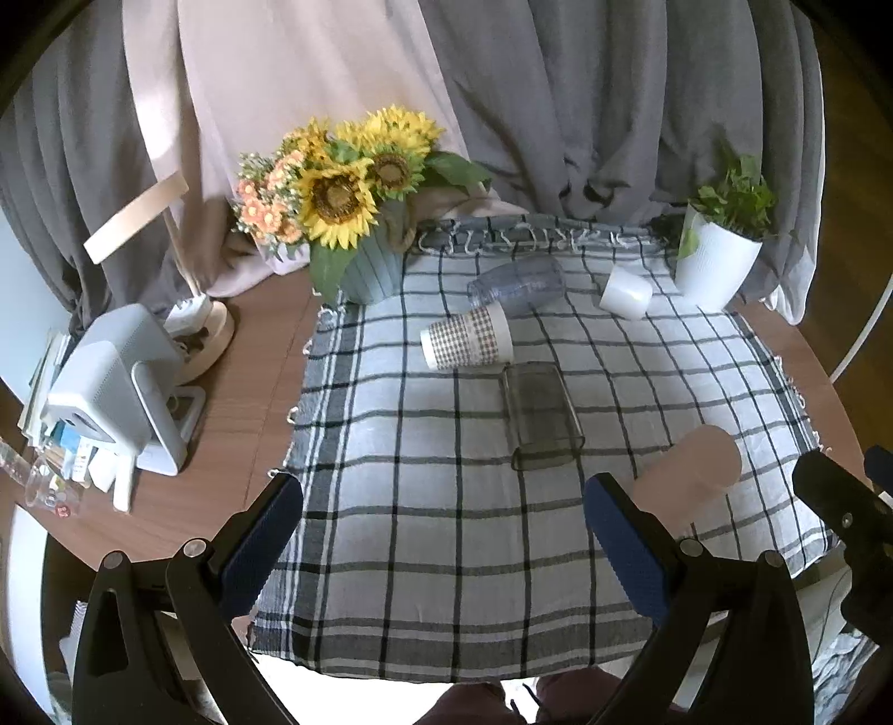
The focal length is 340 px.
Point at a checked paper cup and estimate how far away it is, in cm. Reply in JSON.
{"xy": [475, 338], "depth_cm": 36.2}
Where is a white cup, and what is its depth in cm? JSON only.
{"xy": [628, 293], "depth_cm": 40.2}
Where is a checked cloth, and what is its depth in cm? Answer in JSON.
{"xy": [429, 562], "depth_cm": 27.0}
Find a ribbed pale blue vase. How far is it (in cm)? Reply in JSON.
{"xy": [373, 275], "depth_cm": 45.8}
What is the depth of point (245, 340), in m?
0.489
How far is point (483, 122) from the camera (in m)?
0.455
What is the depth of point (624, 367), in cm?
38.6
